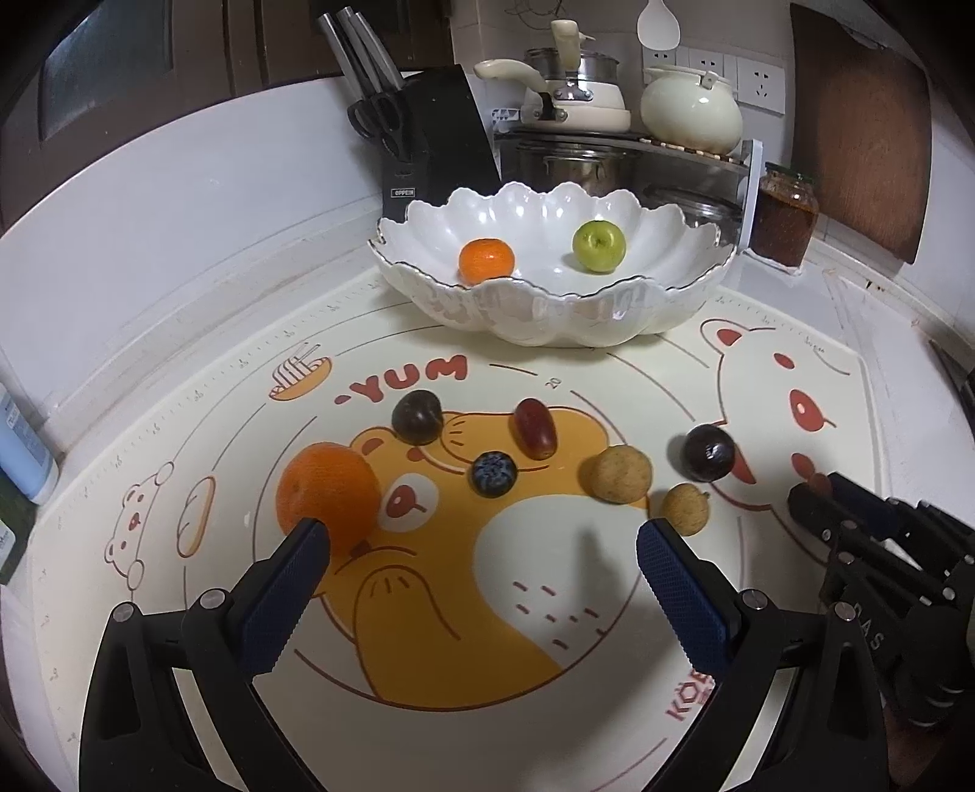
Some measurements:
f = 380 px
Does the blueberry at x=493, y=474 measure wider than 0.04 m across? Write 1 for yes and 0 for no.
0
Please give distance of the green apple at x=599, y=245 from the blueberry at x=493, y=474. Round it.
24 cm
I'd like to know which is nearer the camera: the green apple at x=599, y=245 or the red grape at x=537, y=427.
The red grape
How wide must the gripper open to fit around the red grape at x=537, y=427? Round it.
2 cm
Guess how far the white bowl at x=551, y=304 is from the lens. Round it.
18 cm
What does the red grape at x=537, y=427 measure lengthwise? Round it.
3 cm
